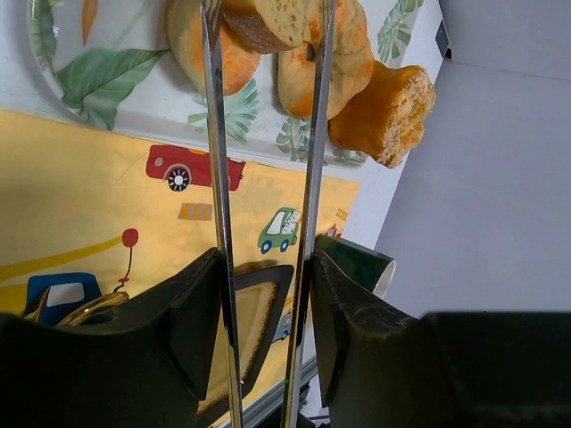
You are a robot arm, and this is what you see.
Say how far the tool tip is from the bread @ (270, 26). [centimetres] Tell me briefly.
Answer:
The bread @ (270, 26) is located 11.9 centimetres from the end effector's fingertips.
